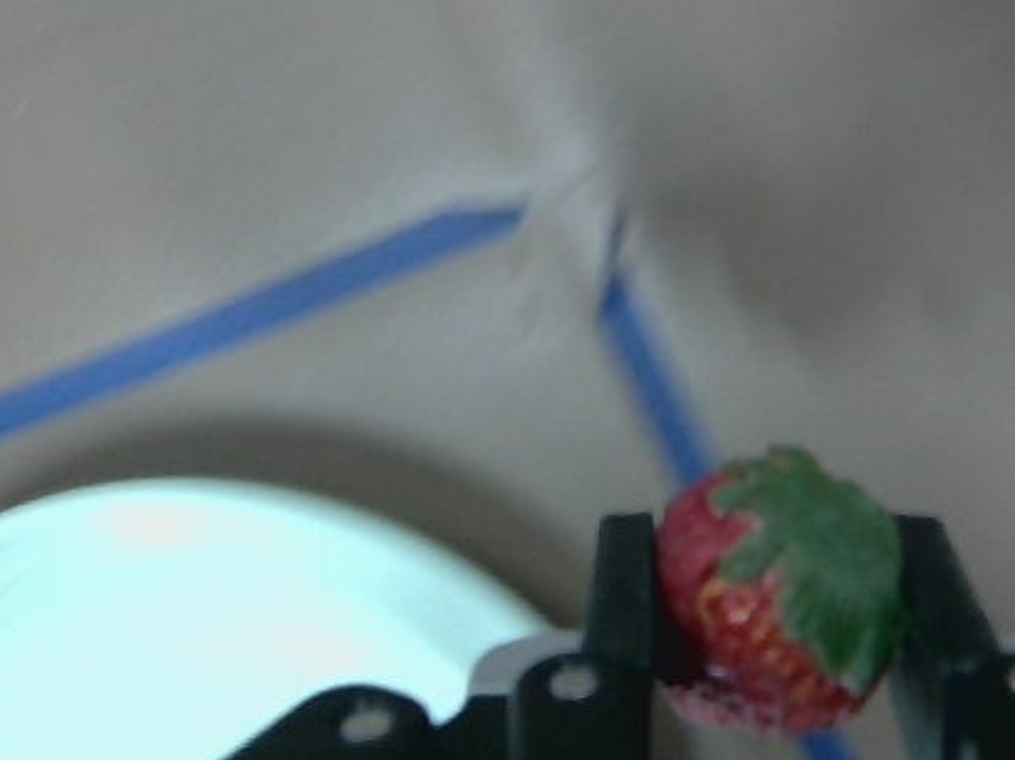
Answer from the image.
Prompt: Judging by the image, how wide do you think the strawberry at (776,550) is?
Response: 1.1 in

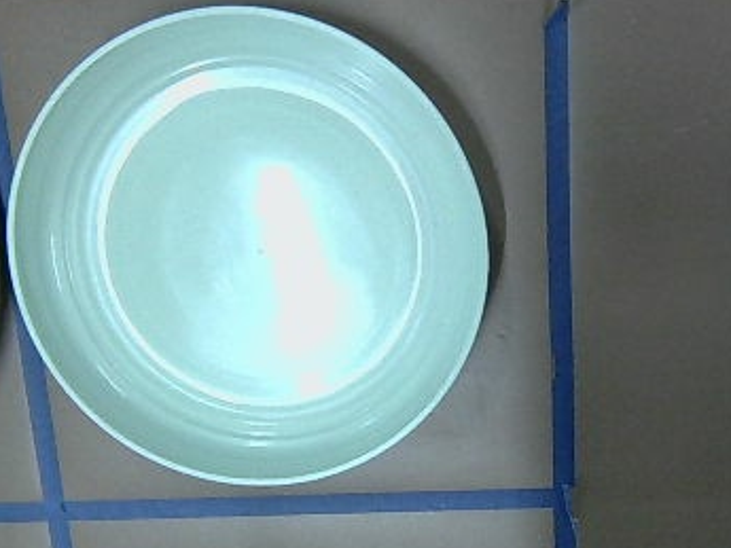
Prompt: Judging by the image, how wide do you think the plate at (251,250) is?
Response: 7.7 in

